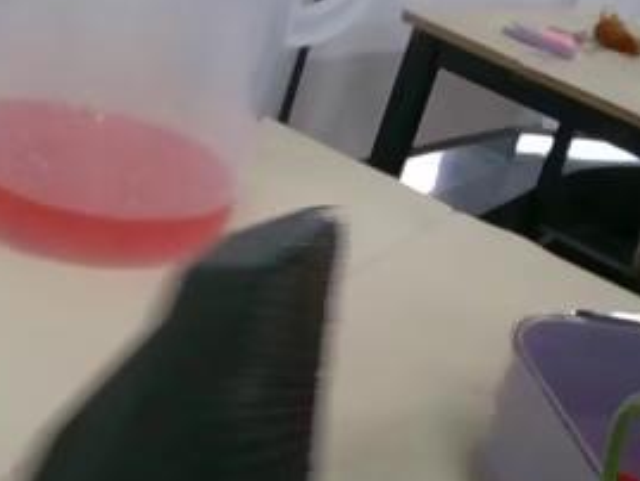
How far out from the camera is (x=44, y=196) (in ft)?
1.611

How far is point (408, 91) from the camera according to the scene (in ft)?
4.698

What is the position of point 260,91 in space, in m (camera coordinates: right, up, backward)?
(-0.033, 0.086, -0.544)

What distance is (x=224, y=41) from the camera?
0.491m

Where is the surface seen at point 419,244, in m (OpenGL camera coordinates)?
(0.071, -0.002, -0.662)

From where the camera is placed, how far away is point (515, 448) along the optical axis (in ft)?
1.234

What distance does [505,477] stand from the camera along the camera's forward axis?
383mm

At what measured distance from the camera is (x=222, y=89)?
0.507 meters

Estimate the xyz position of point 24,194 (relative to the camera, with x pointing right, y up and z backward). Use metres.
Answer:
(-0.144, 0.024, -0.492)

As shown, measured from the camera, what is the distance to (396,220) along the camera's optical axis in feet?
2.256

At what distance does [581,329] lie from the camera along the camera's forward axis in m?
0.438

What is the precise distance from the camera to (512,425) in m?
0.378
